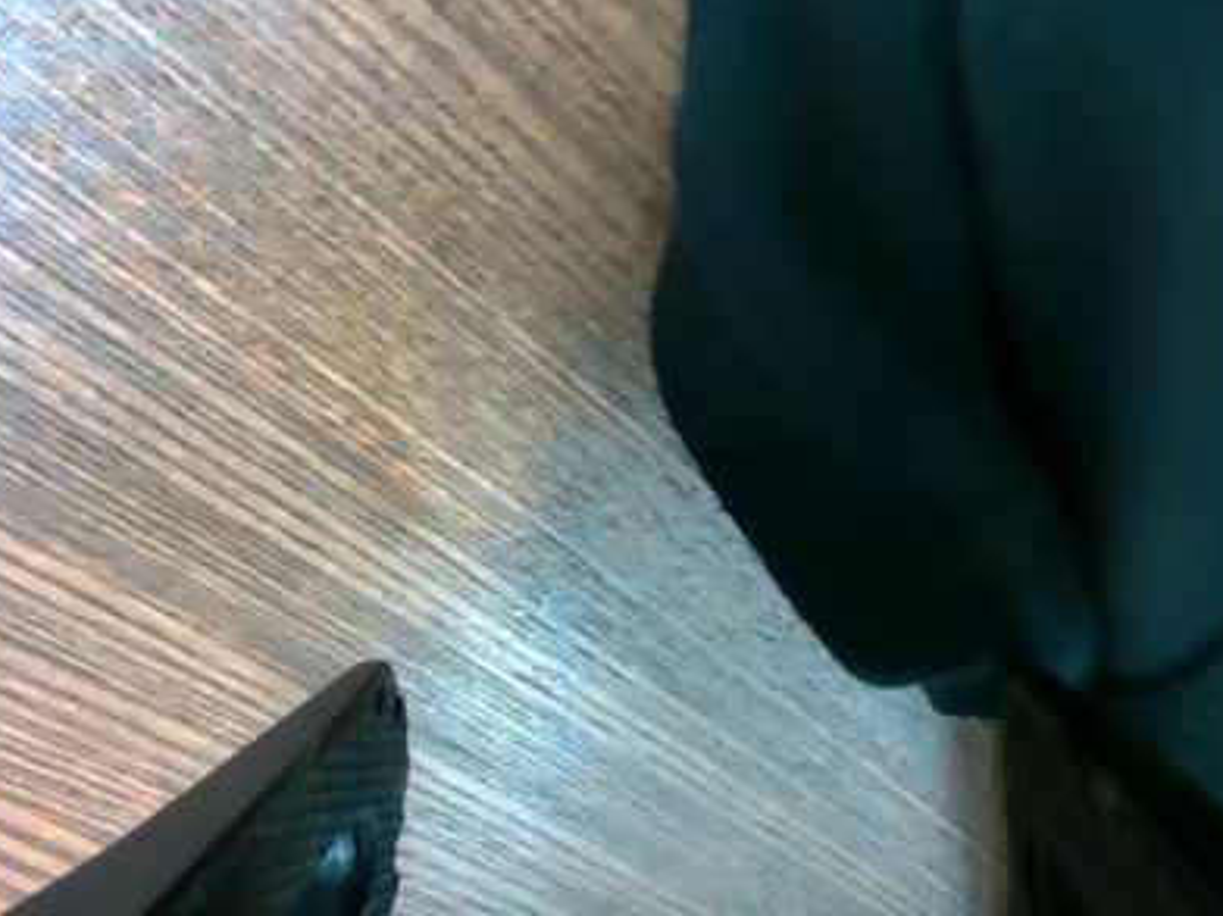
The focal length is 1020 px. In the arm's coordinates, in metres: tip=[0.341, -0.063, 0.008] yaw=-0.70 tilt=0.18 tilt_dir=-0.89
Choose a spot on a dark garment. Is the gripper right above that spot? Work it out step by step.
Dark garment: at (1183, 320)
Spot straight below the gripper: (667, 569)
Offset right in the image: about 0.054 m
Offset up in the image: about 0.029 m
Image right, in the arm's axes = (cos(yaw), sin(yaw)) = (cos(-0.70), sin(-0.70)) = (0.765, -0.644)
Image up, in the arm's axes = (-sin(yaw), cos(yaw)) = (0.644, 0.765)
Move = offset right * image right + offset up * image up = 0.054 * (0.765, -0.644) + 0.029 * (0.644, 0.765) = (0.060, -0.013) m
Target = tip + move = (0.341, -0.063) + (0.060, -0.013) = (0.401, -0.076) m
Length of the move = sqrt(0.060^2 + (-0.013)^2) = 0.061 m
Lined up (within 0.02 m)? 0.061 >= 0.02, so no
